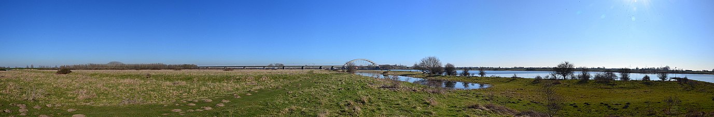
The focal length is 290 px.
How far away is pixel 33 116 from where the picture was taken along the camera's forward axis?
1200 cm

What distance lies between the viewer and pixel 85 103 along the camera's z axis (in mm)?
15508

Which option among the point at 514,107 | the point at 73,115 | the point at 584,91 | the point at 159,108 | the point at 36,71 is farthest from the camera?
the point at 36,71

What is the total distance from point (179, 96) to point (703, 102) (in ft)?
125

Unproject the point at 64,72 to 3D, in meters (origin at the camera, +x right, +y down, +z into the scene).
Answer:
(-49.40, 2.28, 48.88)

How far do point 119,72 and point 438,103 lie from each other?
64.1m

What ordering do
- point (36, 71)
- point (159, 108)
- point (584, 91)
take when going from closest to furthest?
point (159, 108) → point (584, 91) → point (36, 71)

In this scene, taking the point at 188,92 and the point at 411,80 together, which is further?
the point at 411,80

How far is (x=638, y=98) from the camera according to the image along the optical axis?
1068 inches

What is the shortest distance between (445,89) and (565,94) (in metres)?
13.4

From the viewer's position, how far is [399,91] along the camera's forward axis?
28.9 m

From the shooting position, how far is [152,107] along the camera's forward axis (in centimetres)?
1560

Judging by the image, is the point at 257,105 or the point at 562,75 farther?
the point at 562,75

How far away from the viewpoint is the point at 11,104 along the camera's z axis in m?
13.9

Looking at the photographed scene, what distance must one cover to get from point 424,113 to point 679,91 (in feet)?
126

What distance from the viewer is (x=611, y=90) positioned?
3669cm

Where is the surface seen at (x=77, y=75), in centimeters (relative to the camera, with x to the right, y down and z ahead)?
(-4205, 250, 4353)

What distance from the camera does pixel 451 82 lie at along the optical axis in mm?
63094

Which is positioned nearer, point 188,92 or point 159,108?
point 159,108

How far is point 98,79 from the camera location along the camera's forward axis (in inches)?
1198

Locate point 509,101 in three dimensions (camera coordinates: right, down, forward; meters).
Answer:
(12.73, 3.60, 24.17)

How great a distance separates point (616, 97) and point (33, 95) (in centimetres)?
4508

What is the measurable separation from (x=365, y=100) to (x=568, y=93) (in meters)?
29.3
